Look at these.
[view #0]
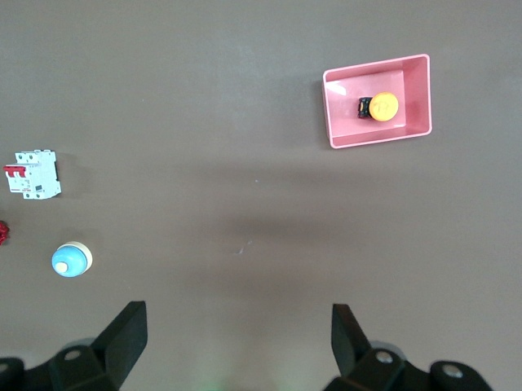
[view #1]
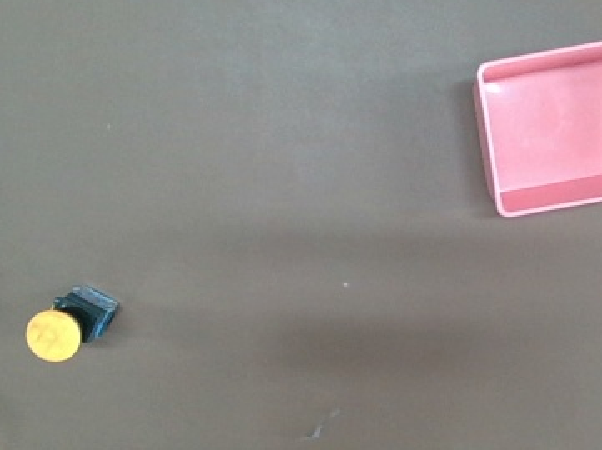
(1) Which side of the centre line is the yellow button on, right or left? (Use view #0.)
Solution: right
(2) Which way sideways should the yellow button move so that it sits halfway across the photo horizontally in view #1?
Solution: right
